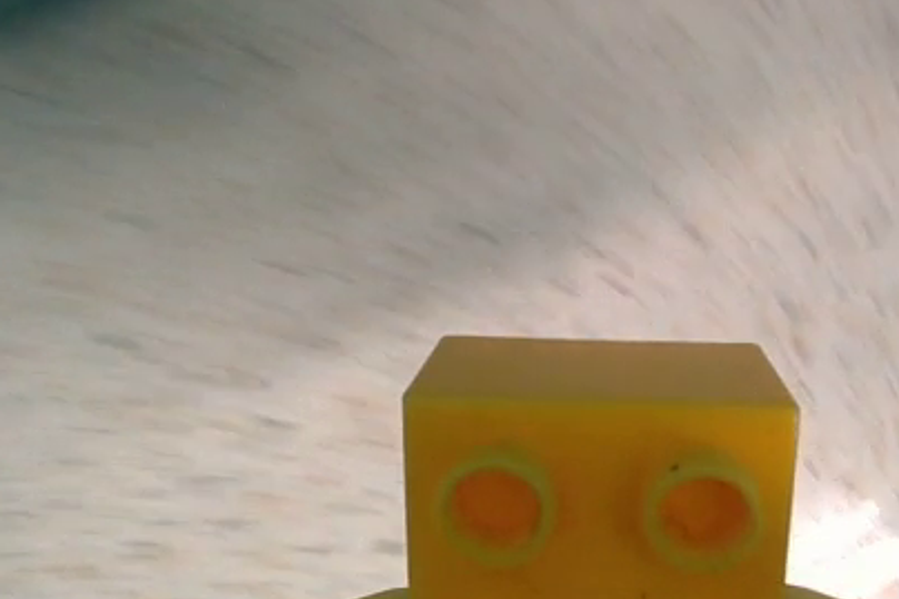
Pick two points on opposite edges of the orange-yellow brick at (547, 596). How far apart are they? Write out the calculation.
Actual size ~ 3.1 cm
Opposite edges: (410, 596), (782, 596)
Apparent size = 782 - 410 = 372 px
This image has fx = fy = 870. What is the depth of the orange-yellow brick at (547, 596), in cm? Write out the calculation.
Depth = focal length * actual size / apparent size = 870 * 3.1 / 372 = 7.2 cm
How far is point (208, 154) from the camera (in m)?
0.18
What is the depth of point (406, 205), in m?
0.19
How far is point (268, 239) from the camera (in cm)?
18.7
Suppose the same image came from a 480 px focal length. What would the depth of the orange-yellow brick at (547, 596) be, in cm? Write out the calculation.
Depth = focal length * actual size / apparent size = 480 * 3.1 / 372 = 4.0 cm
